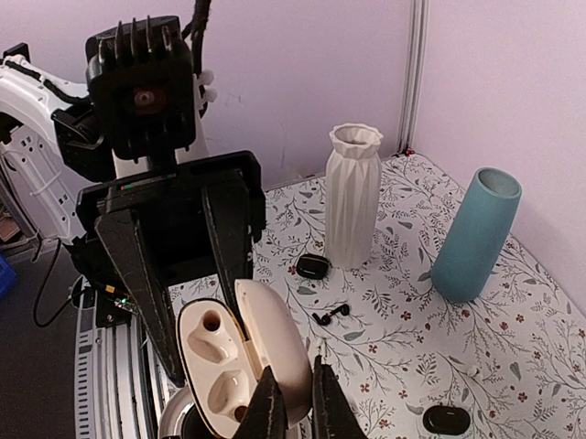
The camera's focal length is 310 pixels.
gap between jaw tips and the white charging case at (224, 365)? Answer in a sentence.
The distance separating the white charging case at (224, 365) from the fingertips is 0.025 metres.
